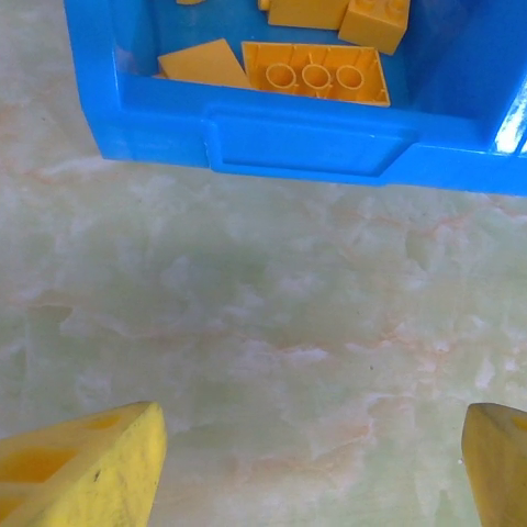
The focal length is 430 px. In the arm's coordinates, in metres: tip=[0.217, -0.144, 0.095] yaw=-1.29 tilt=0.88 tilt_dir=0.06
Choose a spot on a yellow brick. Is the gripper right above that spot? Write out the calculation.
Yellow brick: pixel (372, 22)
Going straight down, the gripper lands at: (262, 404)
Offset right in the image ≈ 0.042 m
Offset up in the image ≈ 0.181 m
Image right, in the arm's axes = (cos(yaw), sin(yaw)) = (cos(-1.29), sin(-1.29)) = (0.277, -0.961)
Image up, in the arm's axes = (-sin(yaw), cos(yaw)) = (0.961, 0.277)
Move = offset right × image right + offset up × image up = 0.042 × (0.277, -0.961) + 0.181 × (0.961, 0.277) = (0.186, 0.010) m
Target = tip + move = (0.217, -0.144) + (0.186, 0.010) = (0.403, -0.134) m
Distance to move = √(0.186² + 0.010²) = 0.186 m
Lined up (within 0.02 m)? 0.186 ≥ 0.02, so no
